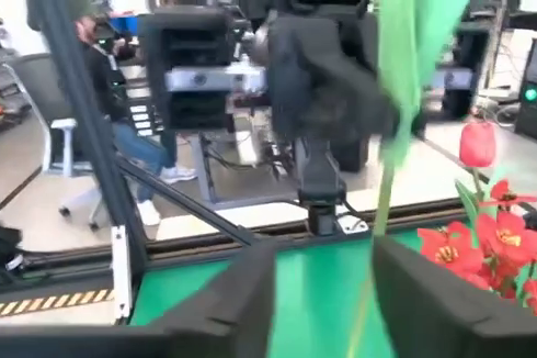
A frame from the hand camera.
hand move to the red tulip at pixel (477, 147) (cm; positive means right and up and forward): (11.0, 0.5, 12.4)
